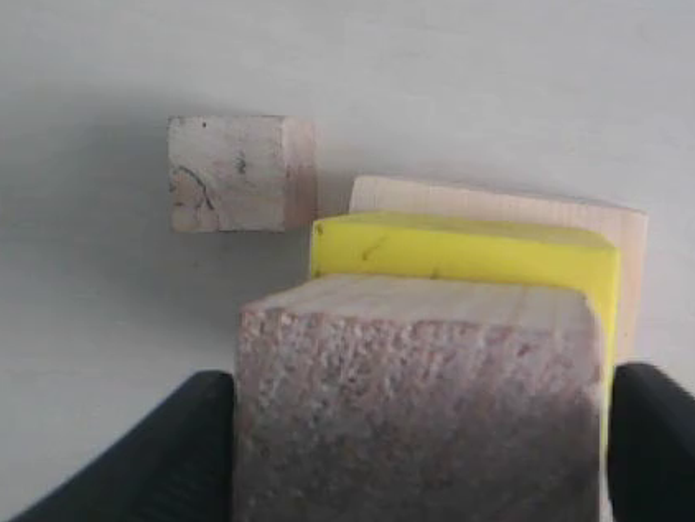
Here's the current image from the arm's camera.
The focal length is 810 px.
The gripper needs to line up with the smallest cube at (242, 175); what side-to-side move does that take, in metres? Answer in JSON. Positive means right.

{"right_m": -0.057}

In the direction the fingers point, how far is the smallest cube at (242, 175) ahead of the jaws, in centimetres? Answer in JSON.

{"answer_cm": 15.8}

